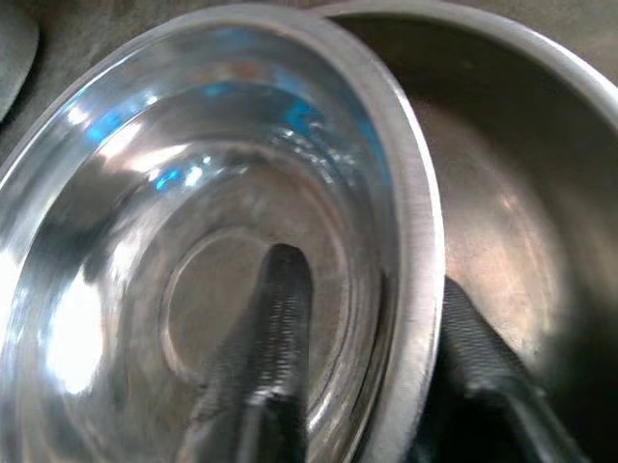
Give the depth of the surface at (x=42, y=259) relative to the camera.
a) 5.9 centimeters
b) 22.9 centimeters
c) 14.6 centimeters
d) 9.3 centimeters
c
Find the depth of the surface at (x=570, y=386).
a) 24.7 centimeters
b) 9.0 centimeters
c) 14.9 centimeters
b
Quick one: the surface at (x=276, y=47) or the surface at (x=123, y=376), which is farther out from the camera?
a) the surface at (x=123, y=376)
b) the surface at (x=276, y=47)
a
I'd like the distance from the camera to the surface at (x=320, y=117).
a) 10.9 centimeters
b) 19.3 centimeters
a
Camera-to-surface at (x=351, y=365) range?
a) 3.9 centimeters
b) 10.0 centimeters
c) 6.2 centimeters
b
